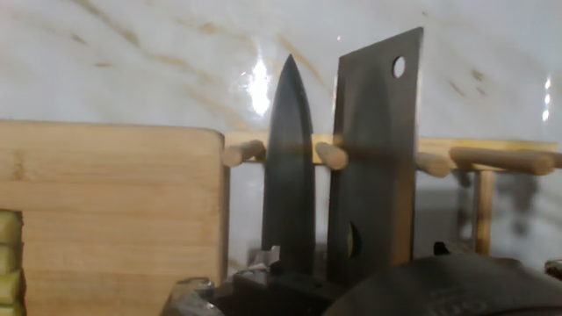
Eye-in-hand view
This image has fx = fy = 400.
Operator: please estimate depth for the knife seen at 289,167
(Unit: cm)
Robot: 23.9
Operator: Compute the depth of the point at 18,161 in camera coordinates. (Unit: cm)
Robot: 25.8
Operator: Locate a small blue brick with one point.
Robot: Not visible
